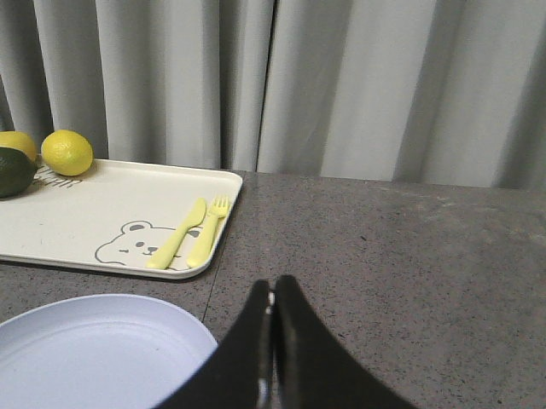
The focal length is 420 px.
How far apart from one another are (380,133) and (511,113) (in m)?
0.197

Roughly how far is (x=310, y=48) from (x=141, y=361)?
49.1 cm

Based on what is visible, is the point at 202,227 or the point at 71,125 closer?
the point at 202,227

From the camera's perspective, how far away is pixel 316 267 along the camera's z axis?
472mm

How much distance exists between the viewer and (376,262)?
490mm

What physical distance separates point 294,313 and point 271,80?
1.947 feet

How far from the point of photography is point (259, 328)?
85 millimetres

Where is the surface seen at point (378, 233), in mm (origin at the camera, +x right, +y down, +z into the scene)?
(142, 50, 551)

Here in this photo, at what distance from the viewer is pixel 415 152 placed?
0.711 m

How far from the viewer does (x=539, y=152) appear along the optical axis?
2.298ft

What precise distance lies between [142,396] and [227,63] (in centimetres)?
49.6

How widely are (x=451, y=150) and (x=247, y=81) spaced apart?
0.359 meters

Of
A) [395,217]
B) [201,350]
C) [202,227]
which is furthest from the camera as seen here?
[395,217]

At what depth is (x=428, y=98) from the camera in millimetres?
669

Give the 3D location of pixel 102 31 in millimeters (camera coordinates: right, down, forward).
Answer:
(-244, -239, 618)

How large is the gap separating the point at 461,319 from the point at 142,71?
0.567 meters

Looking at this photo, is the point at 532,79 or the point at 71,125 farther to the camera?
the point at 71,125

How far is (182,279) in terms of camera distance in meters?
0.438

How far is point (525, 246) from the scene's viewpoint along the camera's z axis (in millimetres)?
542

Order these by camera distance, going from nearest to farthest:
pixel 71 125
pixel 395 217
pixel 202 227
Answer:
1. pixel 202 227
2. pixel 395 217
3. pixel 71 125

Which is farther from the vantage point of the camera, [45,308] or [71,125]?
[71,125]

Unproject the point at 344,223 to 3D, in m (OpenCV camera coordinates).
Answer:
(0.100, 0.039, 0.569)

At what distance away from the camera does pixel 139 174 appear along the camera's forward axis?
0.659 m
